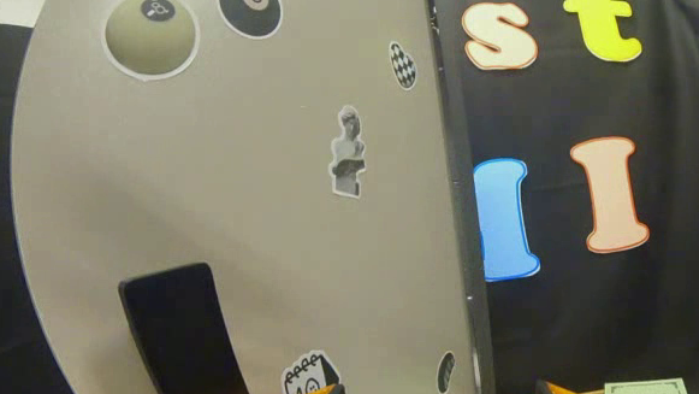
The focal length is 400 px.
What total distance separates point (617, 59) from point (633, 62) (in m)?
0.047

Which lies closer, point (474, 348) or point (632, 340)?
point (474, 348)

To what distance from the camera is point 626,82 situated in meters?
0.752

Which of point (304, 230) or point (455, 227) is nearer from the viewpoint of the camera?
point (304, 230)

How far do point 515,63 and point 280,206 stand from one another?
0.858 meters

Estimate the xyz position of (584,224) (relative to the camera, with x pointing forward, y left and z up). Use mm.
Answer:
(760, -533, -65)

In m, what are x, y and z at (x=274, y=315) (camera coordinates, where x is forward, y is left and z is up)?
(0.176, 0.038, -0.063)

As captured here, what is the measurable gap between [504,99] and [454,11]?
0.313 m

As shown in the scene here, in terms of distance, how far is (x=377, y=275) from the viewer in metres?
0.251

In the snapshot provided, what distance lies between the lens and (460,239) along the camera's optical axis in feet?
1.214

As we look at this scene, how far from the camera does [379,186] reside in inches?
10.56

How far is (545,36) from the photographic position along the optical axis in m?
0.822

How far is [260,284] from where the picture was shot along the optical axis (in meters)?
0.174

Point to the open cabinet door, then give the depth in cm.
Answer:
[243,247], 17.0 cm

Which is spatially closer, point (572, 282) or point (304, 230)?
point (304, 230)

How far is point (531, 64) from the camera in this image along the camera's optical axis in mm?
823

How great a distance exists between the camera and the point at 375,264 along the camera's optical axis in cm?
25.3

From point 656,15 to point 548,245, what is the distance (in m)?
0.851
